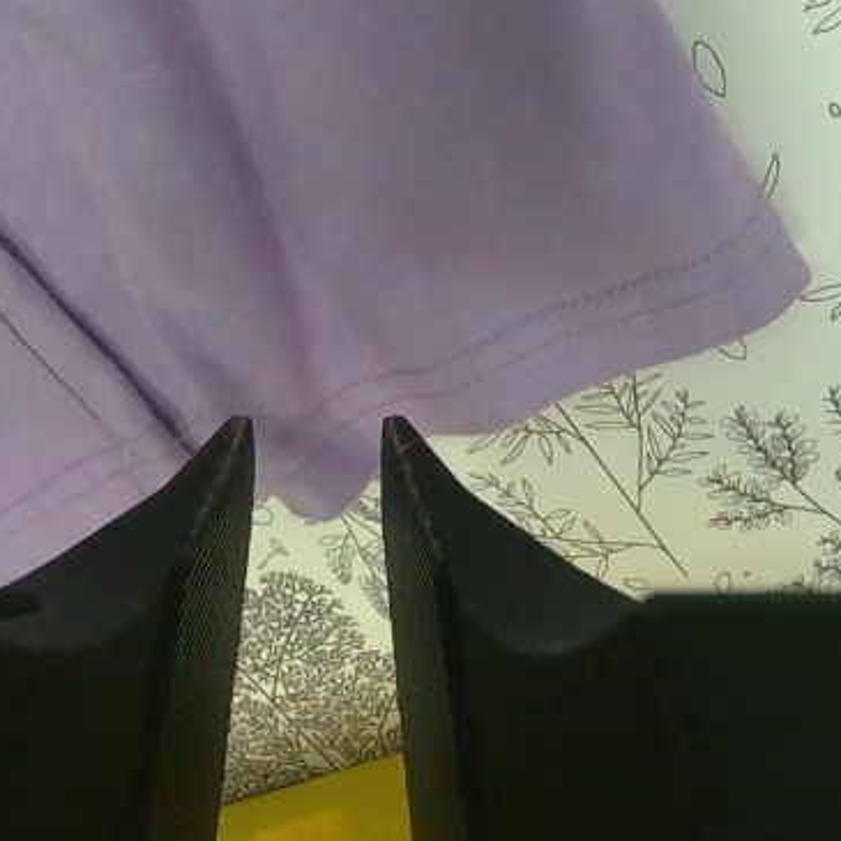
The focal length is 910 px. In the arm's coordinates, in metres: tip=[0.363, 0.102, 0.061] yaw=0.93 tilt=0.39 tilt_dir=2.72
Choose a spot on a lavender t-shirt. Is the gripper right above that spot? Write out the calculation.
Lavender t-shirt: pixel (63, 111)
Spot straight below the gripper: (337, 312)
Error right in the picture ≈ -0.052 m
Error up in the picture ≈ 0.041 m
Picture right, in the arm's axes = (cos(yaw), sin(yaw)) = (cos(0.93), sin(0.93)) = (0.598, 0.802)
Picture up, in the arm's axes = (-sin(yaw), cos(yaw)) = (-0.802, 0.598)
Move = error right · picture right + error up · picture up = -0.052 · (0.598, 0.802) + 0.041 · (-0.802, 0.598) = (-0.064, -0.017) m
New position = tip + move = (0.363, 0.102) + (-0.064, -0.017) = (0.299, 0.085) m
Length of the move = √((-0.064)² + (-0.017)²) = 0.066 m
Lined up (within 0.02 m)? 0.066 ≥ 0.02, so no
